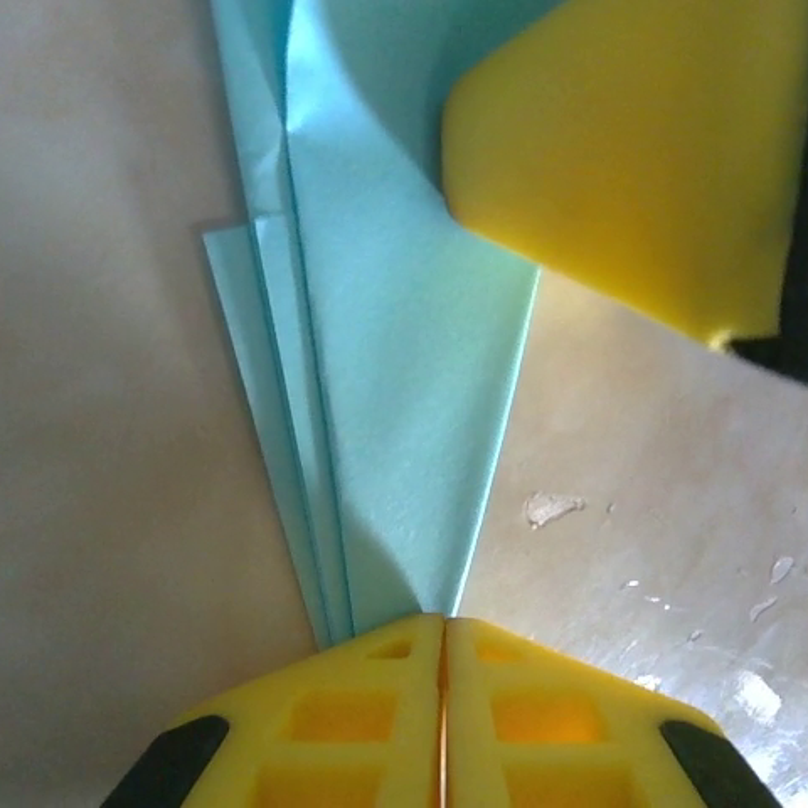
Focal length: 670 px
The gripper's remaining advance to be level with the small white scrap located at (544, 509) is 0.6 inches.
The planar move that aligns the end effector with the thin teal paper sheet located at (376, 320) is 0.3 inches to the left and 1.9 inches up.
To line the gripper up with the small white scrap located at (544, 509) in its own frame, it must move 0.5 inches up.
